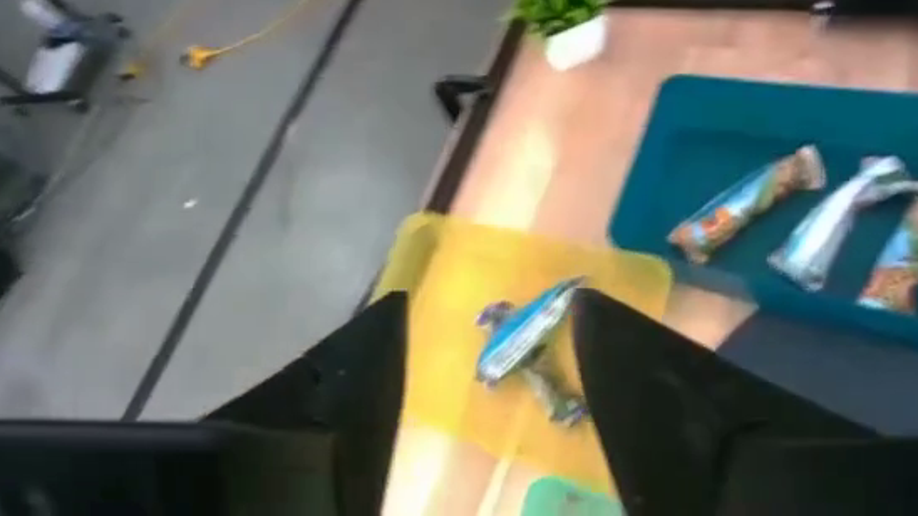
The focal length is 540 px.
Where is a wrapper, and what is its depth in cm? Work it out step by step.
Pixel: (794, 173)
Edge pixels: (680, 248), (820, 159)
Size in pixels = sqrt((820 - 680)^2 + (248 - 159)^2) = 166 px
True size: about 13.9 cm
Distance from the camera = focal length * true size / size in pixels = 540 * 13.9 / 166 = 45.2 cm
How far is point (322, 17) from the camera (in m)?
2.418
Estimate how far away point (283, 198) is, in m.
1.984
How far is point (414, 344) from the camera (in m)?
0.560
